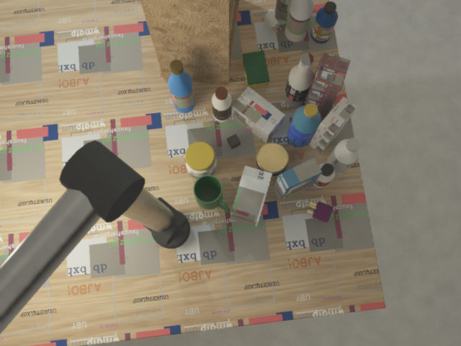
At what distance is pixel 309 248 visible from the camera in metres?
1.31

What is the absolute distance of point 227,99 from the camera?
126.7 cm

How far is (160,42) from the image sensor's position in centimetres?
120.5

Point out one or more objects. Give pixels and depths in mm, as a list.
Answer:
- bottle [324, 23]: 1340 mm
- sponge [256, 69]: 1388 mm

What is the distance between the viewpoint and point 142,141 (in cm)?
137.1

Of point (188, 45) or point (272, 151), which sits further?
point (272, 151)

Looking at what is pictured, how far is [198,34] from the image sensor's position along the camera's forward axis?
114.7 cm

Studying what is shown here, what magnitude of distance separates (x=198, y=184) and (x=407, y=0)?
1.54 m

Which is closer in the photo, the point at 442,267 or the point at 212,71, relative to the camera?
the point at 212,71

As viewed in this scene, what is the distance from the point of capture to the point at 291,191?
1.25 metres

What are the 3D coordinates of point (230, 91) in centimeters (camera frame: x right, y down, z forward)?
(-0.1, -22.2, 140.5)

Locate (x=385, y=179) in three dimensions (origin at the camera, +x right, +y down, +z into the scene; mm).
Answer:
(629, 25, 2088)

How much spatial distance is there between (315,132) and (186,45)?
0.39 meters

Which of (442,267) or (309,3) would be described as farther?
(442,267)

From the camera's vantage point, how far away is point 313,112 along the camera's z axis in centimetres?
118.3

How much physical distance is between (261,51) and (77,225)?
899 mm

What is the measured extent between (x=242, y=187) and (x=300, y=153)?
0.20 m

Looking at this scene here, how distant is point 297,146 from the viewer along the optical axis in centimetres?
136.6
